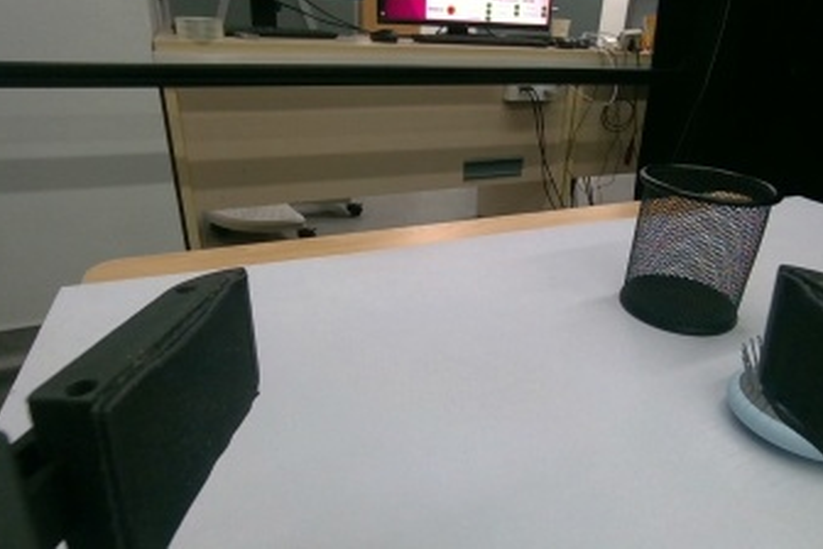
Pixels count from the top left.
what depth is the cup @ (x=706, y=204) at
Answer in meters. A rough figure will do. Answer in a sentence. The distance between the lens and the cup @ (x=706, y=204) is 0.32 m.
